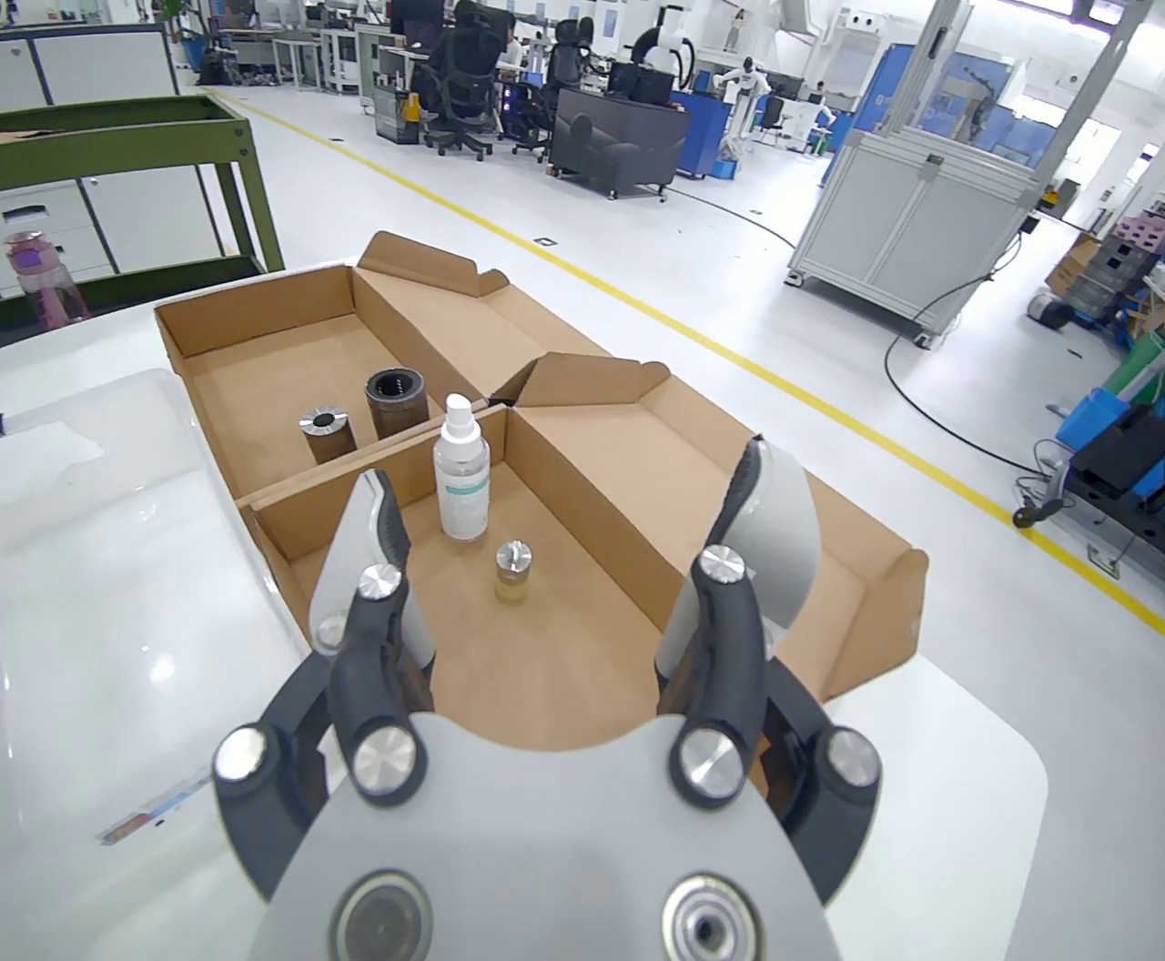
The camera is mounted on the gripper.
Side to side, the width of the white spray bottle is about 1.5 inches.
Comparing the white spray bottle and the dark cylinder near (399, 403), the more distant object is the dark cylinder.
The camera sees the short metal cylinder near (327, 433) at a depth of 14.6 inches.
